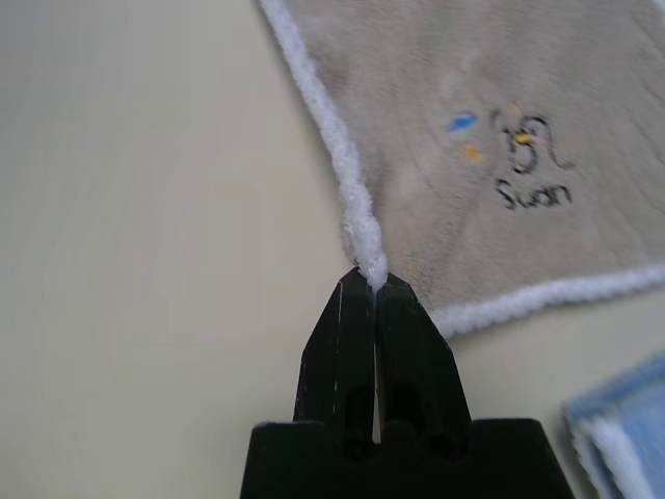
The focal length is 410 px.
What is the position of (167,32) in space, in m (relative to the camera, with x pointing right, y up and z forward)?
(-0.073, 0.100, 0.186)

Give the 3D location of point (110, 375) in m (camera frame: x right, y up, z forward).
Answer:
(-0.084, -0.049, 0.159)

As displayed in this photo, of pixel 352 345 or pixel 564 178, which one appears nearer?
pixel 352 345

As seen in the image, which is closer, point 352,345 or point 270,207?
point 352,345

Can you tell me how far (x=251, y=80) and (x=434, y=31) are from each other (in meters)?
0.090

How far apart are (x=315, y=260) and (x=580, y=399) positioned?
0.138 metres

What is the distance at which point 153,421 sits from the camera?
158mm

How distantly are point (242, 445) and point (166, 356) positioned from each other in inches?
1.85

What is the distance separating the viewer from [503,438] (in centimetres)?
6.4

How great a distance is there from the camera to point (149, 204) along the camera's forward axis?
0.563 feet

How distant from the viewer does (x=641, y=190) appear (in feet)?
0.640

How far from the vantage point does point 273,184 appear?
183 mm

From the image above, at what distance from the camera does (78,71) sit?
176 millimetres

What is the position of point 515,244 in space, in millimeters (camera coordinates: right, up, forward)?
(82, 3, 178)

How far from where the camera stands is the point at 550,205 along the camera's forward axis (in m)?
0.185

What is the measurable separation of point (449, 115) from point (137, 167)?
0.138m

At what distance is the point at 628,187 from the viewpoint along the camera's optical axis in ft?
0.638

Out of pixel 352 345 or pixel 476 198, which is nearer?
pixel 352 345

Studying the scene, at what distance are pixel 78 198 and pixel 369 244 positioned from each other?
123 mm

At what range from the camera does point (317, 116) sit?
170 millimetres

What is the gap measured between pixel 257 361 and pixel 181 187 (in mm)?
80
